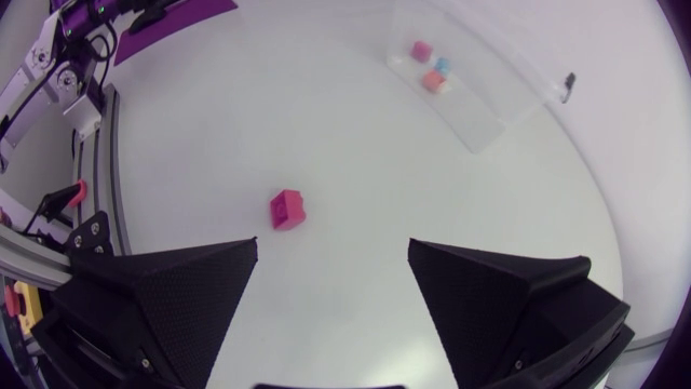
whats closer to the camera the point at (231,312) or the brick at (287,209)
It's the point at (231,312).

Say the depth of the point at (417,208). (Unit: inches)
Close to 11.1 in.

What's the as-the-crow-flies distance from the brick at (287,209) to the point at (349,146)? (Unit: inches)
Estimated: 4.8 in.

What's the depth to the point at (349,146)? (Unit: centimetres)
Close to 30.8 cm.

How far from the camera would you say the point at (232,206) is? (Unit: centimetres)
25.6 cm, roughly.

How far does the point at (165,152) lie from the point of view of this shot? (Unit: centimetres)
27.5 cm or so.

